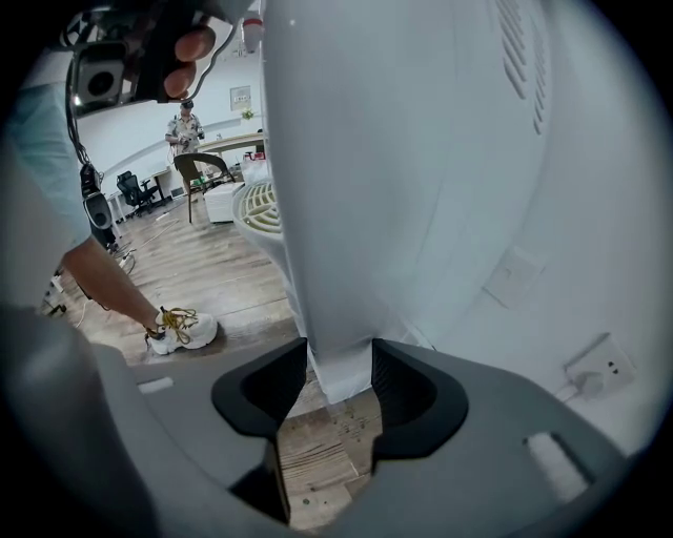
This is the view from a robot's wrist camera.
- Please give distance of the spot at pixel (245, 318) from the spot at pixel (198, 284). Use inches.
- Approximately 14.7 inches.
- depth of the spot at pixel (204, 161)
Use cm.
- About 99.2 centimetres.
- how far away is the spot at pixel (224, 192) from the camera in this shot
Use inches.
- 41.8 inches from the camera.
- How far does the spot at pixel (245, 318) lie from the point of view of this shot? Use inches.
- Its depth is about 19.9 inches.
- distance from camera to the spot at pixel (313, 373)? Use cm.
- Approximately 37.3 centimetres.
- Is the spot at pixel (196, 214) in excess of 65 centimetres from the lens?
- Yes.
